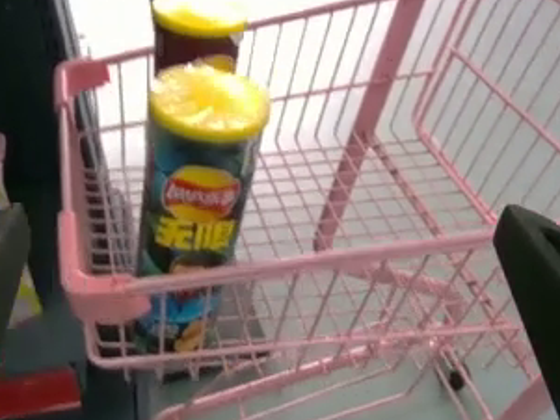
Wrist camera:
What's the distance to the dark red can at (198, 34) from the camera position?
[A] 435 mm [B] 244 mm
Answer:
A
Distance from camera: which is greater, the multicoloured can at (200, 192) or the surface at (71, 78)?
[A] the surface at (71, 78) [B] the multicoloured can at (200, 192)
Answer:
A
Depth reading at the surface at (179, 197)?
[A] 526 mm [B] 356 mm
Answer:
B
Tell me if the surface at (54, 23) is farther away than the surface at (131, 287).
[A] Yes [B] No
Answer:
A
